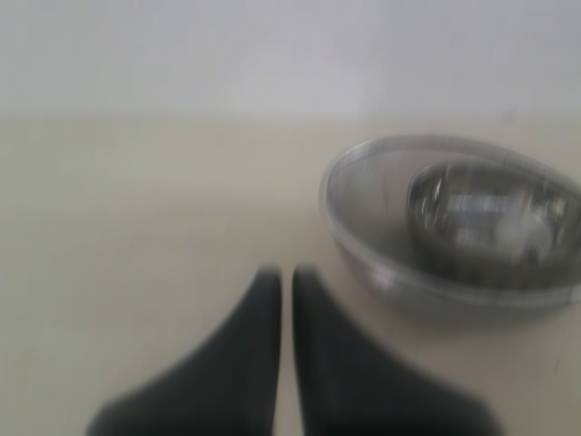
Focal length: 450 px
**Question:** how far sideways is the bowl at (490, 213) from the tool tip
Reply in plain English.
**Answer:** For the fingers to line up with the bowl at (490, 213), the hand should shift 16.0cm right.

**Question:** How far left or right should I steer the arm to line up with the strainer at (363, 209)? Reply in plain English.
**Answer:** The lateral move that lines the hand up with the strainer at (363, 209) is 6.3cm right.

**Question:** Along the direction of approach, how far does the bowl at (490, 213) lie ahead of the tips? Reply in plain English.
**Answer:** The remaining forward travel before the fingers are even with the bowl at (490, 213) is 23.2cm.

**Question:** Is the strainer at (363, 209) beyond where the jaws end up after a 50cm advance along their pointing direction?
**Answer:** no

